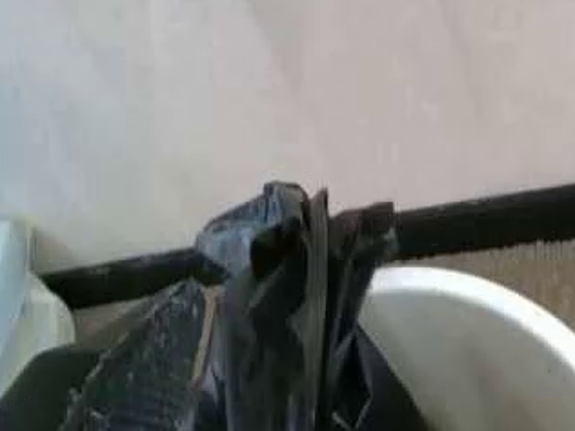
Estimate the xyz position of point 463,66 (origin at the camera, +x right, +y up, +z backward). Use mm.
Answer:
(140, 89, -467)

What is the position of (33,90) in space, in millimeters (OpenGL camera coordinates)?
(-228, 84, -598)

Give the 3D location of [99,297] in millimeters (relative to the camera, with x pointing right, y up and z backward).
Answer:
(-228, -78, -773)

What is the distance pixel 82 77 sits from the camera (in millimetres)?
574

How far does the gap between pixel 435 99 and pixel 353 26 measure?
0.083 meters

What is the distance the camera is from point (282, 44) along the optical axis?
0.498m

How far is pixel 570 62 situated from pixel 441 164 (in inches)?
5.21

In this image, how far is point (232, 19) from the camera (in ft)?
1.627

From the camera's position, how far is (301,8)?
0.475 m

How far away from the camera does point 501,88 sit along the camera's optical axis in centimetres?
47.0

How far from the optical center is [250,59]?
0.516 meters

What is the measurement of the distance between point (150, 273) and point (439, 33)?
42.4 cm

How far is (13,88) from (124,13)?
0.489 ft

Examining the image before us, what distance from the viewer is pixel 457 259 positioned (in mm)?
585

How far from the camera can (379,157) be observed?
0.545 meters

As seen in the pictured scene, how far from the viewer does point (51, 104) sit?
60.3cm
